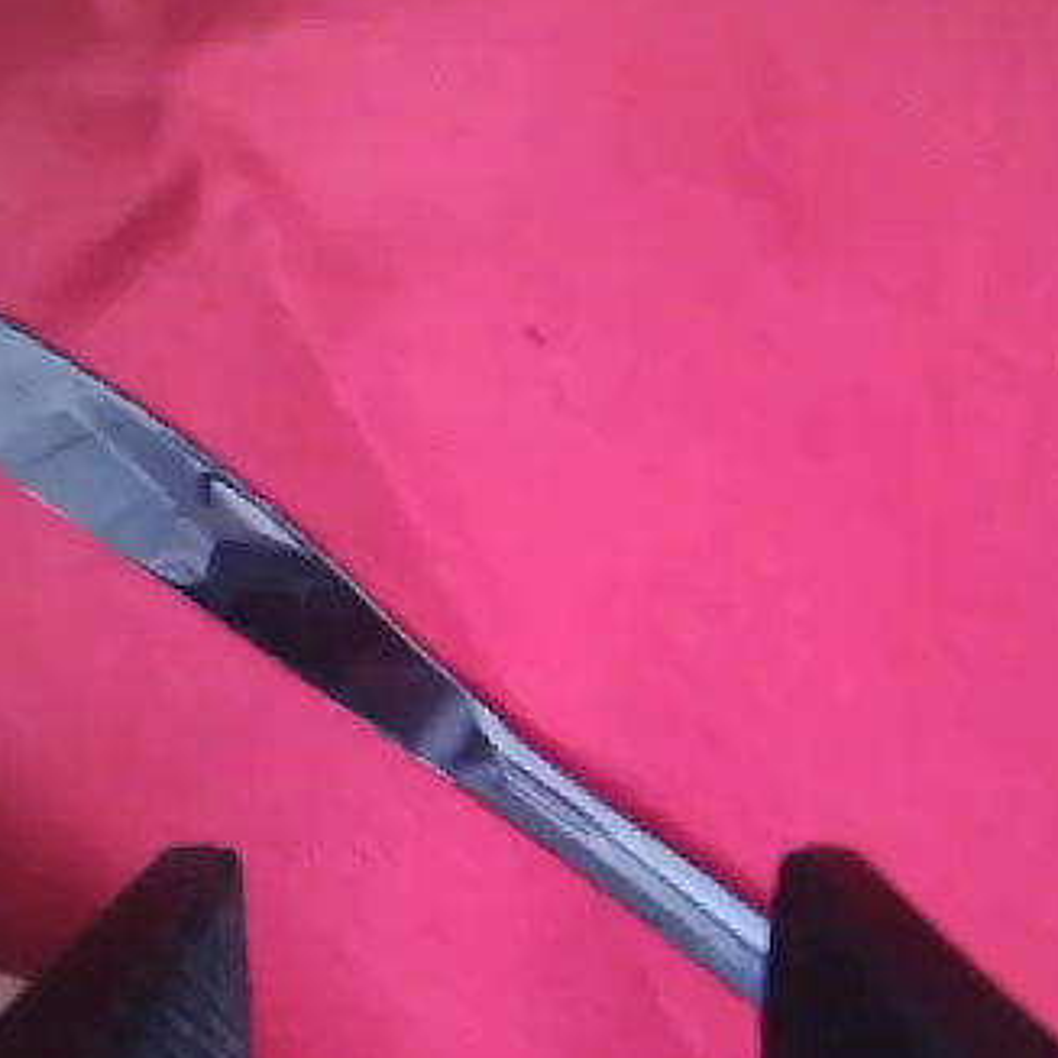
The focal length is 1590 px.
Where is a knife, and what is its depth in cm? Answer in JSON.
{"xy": [221, 564], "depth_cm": 20.7}
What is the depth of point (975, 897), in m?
0.222
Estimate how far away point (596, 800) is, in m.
0.216
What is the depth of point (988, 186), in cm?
21.0
